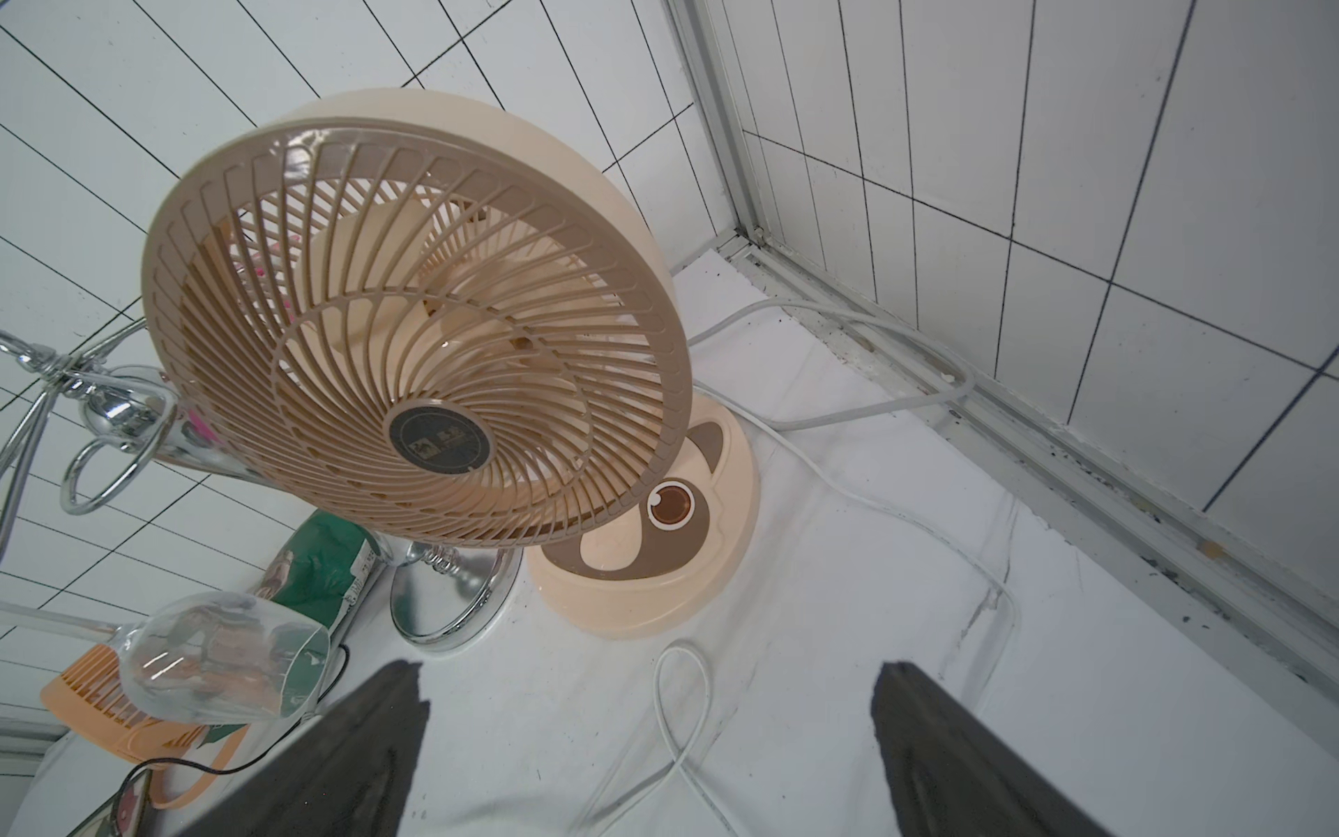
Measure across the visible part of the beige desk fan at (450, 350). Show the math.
True span ≈ 31.8 cm
Endpoints: (245, 135), (697, 608)
Apparent span = √((697 − 245)² + (608 − 135)²) = 654 px
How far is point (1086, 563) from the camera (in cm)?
26.2
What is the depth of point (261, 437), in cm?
21.5
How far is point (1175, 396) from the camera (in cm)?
26.0
